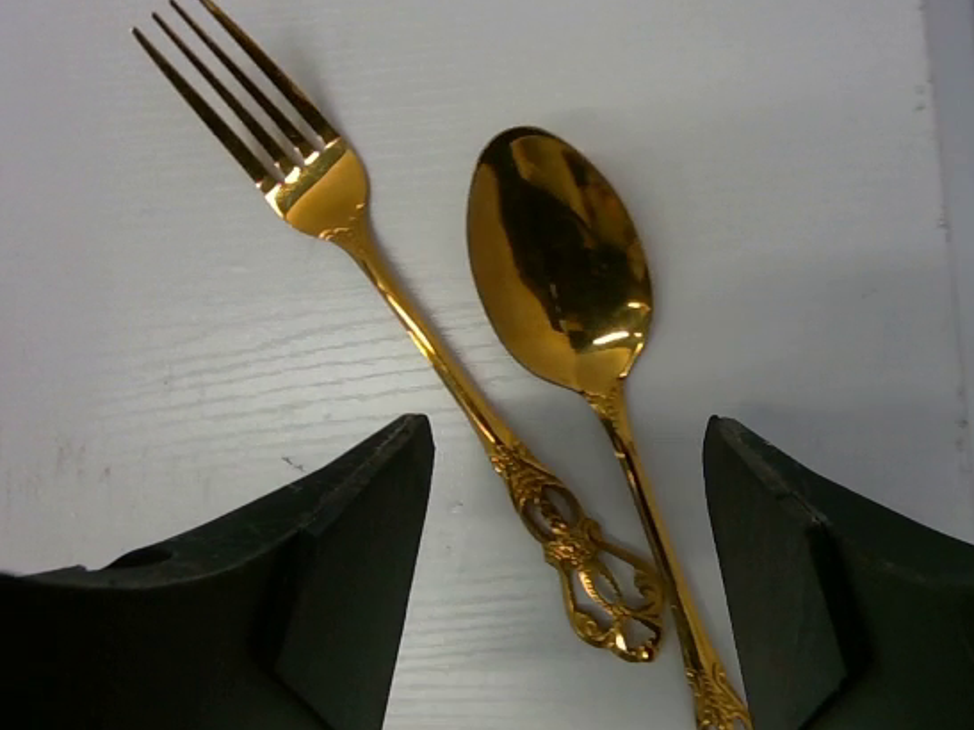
With x increasing to the right across the image, is the x-coordinate of the gold fork near column 408, row 312 greater than that of the gold spoon near column 558, row 264?
no
Taking horizontal pixel position as a number rising toward the right, does the gold spoon near column 558, row 264 score lower than the gold fork near column 408, row 312?
no
